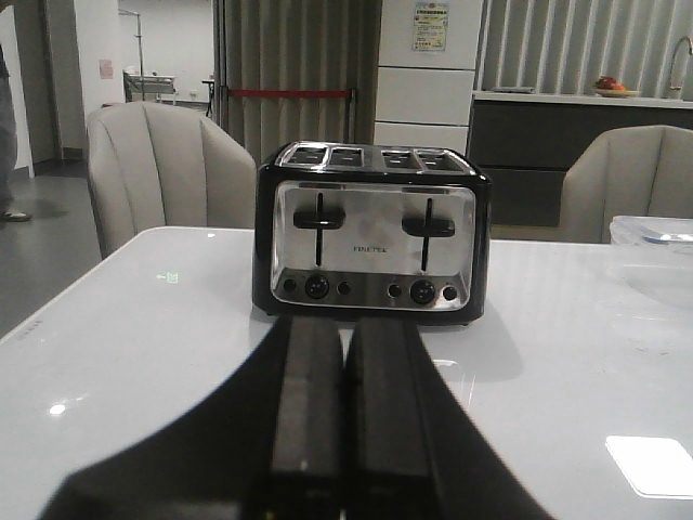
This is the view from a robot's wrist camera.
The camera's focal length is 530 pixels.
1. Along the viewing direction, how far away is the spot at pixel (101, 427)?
41.2 cm
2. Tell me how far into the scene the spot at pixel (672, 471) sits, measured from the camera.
39.3 cm
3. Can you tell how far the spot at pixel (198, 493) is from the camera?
6.1 cm
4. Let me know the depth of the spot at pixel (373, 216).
55.6 cm
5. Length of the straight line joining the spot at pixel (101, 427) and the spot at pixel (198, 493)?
40.8 cm
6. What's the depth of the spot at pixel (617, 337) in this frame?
60.4 cm
